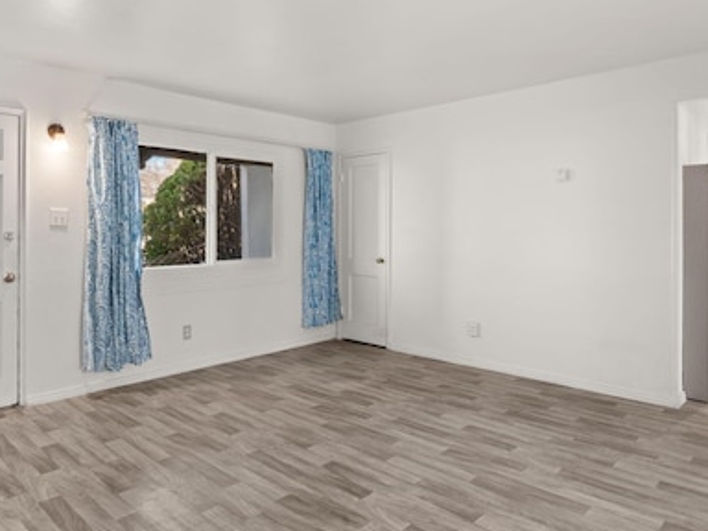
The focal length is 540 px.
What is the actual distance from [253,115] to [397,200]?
1.82m

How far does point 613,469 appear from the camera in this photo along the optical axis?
333 centimetres

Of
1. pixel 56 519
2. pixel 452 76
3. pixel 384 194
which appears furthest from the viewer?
pixel 384 194

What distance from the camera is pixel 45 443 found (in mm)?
3264

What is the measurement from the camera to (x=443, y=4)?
3054mm

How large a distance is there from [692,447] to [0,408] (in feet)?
15.3

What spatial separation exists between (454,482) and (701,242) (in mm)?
2796

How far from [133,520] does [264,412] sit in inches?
62.2

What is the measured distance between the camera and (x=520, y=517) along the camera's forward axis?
9.00 ft

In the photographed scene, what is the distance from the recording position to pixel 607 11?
331cm

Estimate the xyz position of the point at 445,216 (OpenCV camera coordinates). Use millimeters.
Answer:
(900, -516, 5682)

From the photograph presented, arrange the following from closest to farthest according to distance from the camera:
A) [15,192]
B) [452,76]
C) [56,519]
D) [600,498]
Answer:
[56,519] → [600,498] → [15,192] → [452,76]

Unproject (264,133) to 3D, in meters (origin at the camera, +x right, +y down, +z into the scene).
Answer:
(-0.98, -1.43, 5.64)

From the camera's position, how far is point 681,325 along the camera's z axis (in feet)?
14.8

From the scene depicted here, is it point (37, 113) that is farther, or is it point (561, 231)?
point (561, 231)

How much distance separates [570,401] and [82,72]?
4.71 metres

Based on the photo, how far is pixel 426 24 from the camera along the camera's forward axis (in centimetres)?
336

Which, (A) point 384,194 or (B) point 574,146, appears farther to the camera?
(A) point 384,194

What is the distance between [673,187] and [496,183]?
1.41 m

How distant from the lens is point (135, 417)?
3.79 m

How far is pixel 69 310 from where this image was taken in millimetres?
4106

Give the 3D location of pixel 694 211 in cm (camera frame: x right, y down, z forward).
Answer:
(251, -43, 441)
